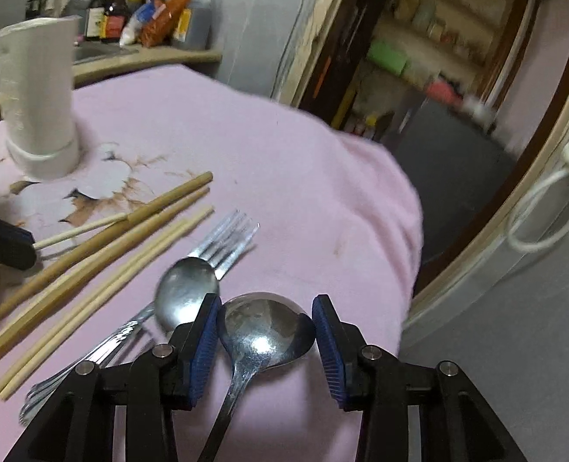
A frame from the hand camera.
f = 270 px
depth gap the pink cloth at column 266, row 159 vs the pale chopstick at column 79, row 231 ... 13 centimetres
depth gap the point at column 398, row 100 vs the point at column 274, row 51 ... 100 centimetres
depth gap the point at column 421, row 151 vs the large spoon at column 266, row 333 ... 79 centimetres
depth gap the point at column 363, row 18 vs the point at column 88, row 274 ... 88 centimetres
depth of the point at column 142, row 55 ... 46 centimetres
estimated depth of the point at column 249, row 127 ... 30 centimetres
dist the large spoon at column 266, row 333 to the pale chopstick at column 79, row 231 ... 14 centimetres
